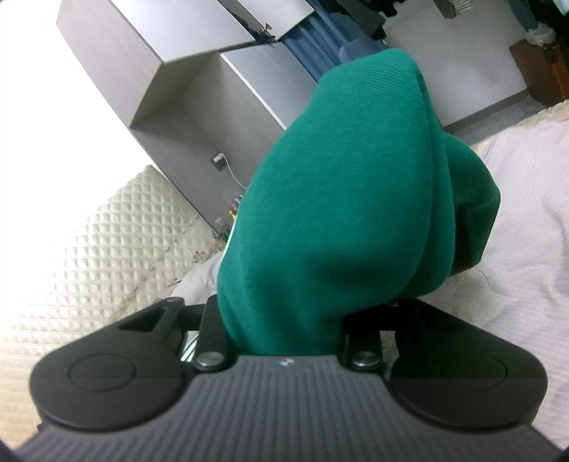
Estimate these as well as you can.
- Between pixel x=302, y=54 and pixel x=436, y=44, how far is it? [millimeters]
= 1002
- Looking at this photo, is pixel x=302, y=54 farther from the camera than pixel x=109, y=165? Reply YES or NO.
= YES
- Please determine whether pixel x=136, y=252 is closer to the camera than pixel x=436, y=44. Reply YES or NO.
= YES
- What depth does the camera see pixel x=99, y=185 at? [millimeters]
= 1005
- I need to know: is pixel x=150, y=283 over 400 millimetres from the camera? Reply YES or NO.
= YES
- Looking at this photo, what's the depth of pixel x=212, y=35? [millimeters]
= 1061
